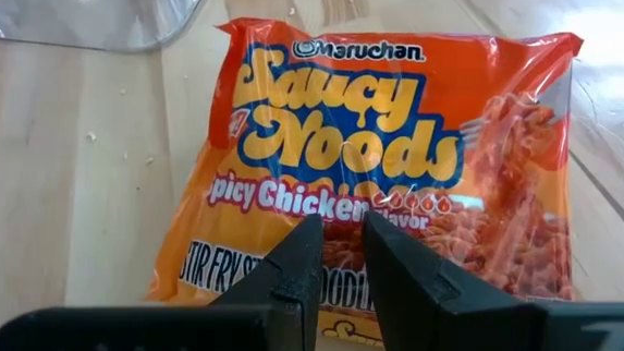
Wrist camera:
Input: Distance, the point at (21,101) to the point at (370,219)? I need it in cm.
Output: 17.4 cm
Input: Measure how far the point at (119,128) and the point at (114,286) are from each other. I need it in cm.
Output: 7.0 cm
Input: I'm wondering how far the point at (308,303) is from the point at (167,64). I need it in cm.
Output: 15.2 cm
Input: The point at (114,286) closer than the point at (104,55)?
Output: Yes
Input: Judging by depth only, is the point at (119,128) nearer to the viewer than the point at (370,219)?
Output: No
